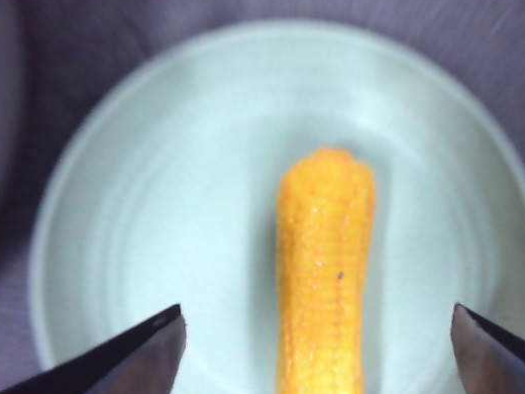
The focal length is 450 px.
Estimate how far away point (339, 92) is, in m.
0.203
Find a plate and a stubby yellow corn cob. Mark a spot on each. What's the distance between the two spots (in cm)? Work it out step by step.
Plate: pixel (155, 218), depth: about 20.4 cm
Stubby yellow corn cob: pixel (326, 194), depth: about 17.1 cm
Offset across the image: about 7.6 cm
Depth offset = 20.4 - 17.1 = 3.3 cm
Straight-line distance = sqrt(offset across the image^2 + depth offset^2) = sqrt(7.6^2 + 3.3^2) = 8.3 cm
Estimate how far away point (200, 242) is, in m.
0.205
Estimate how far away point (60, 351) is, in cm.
18.3
